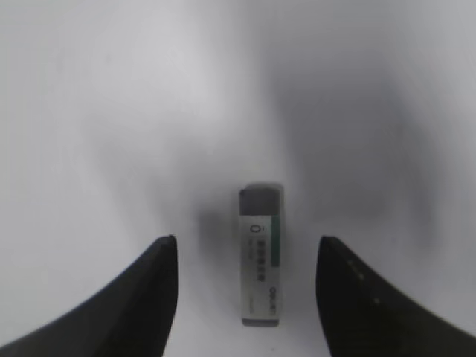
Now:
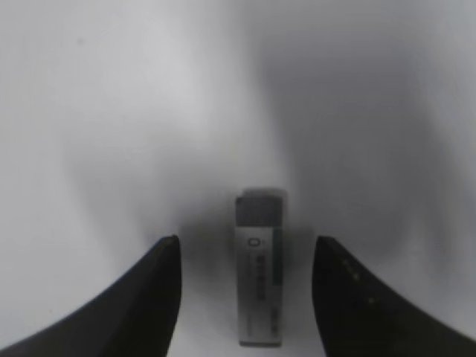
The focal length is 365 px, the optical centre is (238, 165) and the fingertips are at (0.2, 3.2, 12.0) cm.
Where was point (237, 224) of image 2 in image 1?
[241, 213]
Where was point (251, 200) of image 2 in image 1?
[252, 192]
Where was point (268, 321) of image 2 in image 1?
[268, 300]
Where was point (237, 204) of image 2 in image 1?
[241, 195]
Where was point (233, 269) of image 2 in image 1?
[237, 252]
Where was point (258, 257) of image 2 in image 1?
[259, 242]
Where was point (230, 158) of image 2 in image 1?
[236, 155]
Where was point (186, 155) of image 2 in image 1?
[198, 151]
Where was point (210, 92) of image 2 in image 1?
[220, 97]
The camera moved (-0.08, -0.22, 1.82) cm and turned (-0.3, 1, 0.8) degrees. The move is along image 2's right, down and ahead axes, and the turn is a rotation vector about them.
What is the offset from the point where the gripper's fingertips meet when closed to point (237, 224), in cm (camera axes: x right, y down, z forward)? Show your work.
Match in image 1: (241, 213)
Lens distortion: small
With the camera's turn undone = (241, 213) rotated by (0.3, -1, -0.8) degrees = (235, 211)
Parallax in y = 211 - 224 = -13 px
Pixels from centre = 211 - 165 = 46 px
Depth = (focal length · move down - pixels from centre · move ahead) / parallax = (365 · (-0.22) - 46 · 1.82) / (-13) = (-80.3 - 83.72) / (-13) = -164.02 / (-13) = 12.6 cm
Right of the camera = (x - centre x) · depth / focal length = (237 - 238) · 12.6 / 365 = 0.0 cm
Down from the camera = (y - centre y) · depth / focal length = (224 - 165) · 12.6 / 365 = 2.0 cm
Offset = (right, down, depth) - fingertips = (0.0, 2.0, 12.6) - (0.2, 3.2, 12.0) = (-0.2, -1.2, 0.6) cm
Between the fingers? maybe
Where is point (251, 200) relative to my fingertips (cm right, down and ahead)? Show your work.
Match in image 1: (252, 192)
Lens distortion: small
With the camera's turn undone = (252, 192) rotated by (0.3, -1, -0.8) degrees = (246, 190)
Parallax in y = 190 - 200 = -10 px
Pixels from centre = 190 - 165 = 25 px
Depth = (focal length · move down - pixels from centre · move ahead) / parallax = (365 · (-0.22) - 25 · 1.82) / (-10) = (-80.3 - 45.5) / (-10) = -125.8 / (-10) = 12.6 cm
Right of the camera = (x - centre x) · depth / focal length = (251 - 238) · 12.6 / 365 = 0.4 cm
Down from the camera = (y - centre y) · depth / focal length = (200 - 165) · 12.6 / 365 = 1.2 cm
Offset = (right, down, depth) - fingertips = (0.4, 1.2, 12.6) - (0.2, 3.2, 12.0) = (0.2, -2.0, 0.6) cm
Between the fingers? maybe
